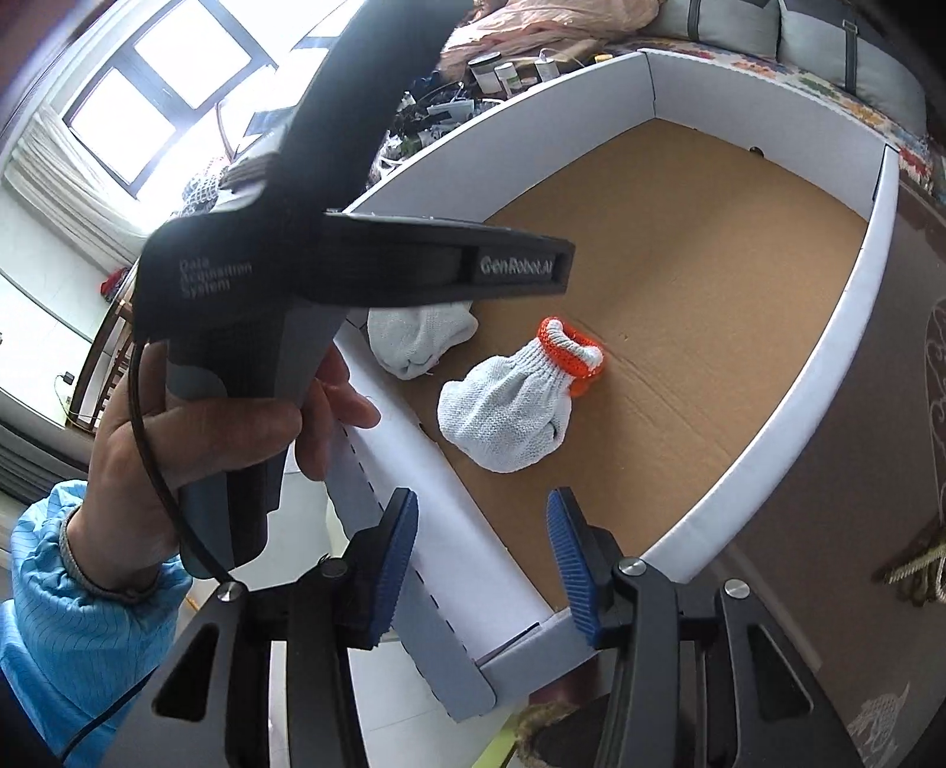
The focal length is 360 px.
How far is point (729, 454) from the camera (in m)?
0.163
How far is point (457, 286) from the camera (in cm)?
7.4
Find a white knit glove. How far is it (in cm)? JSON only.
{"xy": [507, 414], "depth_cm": 16.9}
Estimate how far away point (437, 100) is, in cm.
53.6
